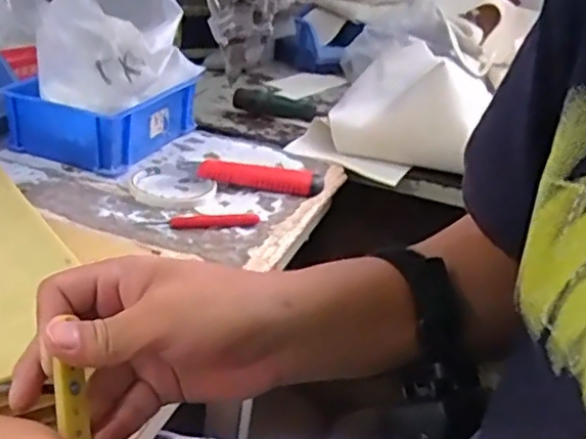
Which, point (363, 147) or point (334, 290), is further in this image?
point (363, 147)

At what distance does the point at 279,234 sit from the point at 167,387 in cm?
29.3

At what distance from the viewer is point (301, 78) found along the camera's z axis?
1.100 m

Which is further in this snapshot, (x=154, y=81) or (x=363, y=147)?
(x=363, y=147)

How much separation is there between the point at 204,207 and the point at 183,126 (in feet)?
0.616

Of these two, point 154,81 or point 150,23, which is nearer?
point 154,81

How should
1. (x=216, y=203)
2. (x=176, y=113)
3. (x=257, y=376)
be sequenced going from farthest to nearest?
(x=176, y=113), (x=216, y=203), (x=257, y=376)

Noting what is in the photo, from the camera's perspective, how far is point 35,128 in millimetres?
645

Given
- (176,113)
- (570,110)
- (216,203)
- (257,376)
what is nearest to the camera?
(570,110)

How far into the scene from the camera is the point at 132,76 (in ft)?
2.115

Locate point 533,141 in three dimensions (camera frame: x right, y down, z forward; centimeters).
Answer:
(10.7, -3.4, 31.8)

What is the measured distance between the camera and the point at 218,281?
0.956 feet

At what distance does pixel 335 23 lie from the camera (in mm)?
1171

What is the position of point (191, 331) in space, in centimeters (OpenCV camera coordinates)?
(-4.3, 4.8, 27.2)

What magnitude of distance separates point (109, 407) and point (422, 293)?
173 mm

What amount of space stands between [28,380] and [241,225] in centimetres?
32.3

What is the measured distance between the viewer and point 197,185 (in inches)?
25.58

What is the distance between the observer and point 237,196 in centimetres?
63.7

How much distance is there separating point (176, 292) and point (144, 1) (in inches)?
21.31

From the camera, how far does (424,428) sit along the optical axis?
1.075 feet

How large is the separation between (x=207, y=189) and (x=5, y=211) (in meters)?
0.212

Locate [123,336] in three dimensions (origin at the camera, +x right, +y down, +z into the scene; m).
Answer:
(-0.073, 0.050, 0.270)

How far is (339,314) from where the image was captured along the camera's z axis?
317 millimetres
